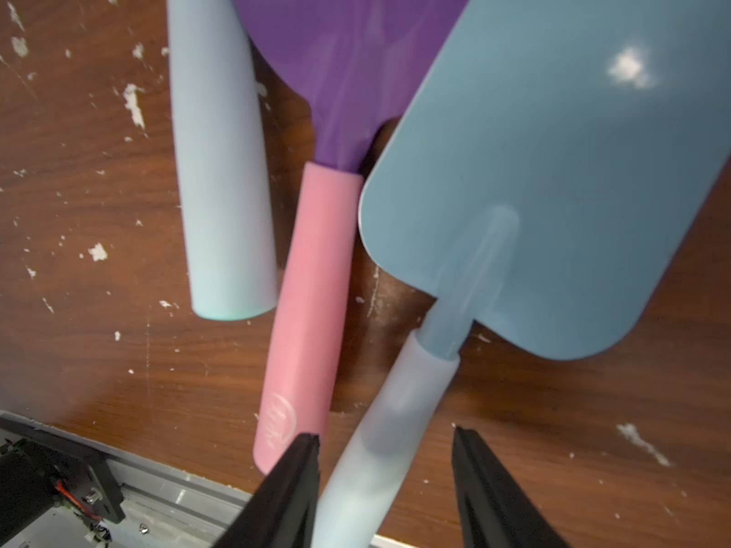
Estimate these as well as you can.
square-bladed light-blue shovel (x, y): (564, 165)
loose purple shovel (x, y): (317, 293)
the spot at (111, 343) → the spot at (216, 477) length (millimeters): 104
